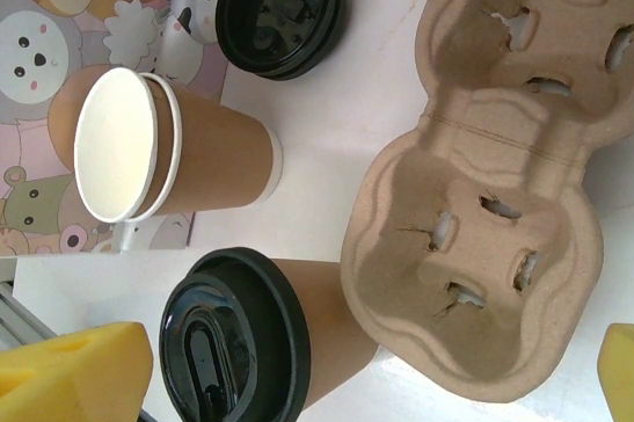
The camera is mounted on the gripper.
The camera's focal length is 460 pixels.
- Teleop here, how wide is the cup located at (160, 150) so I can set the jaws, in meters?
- 0.074 meters
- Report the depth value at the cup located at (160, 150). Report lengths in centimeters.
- 23.7 centimeters
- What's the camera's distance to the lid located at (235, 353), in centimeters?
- 18.6 centimeters
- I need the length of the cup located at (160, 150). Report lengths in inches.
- 4.6 inches
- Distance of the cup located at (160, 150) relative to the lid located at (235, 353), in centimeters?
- 11.4 centimeters
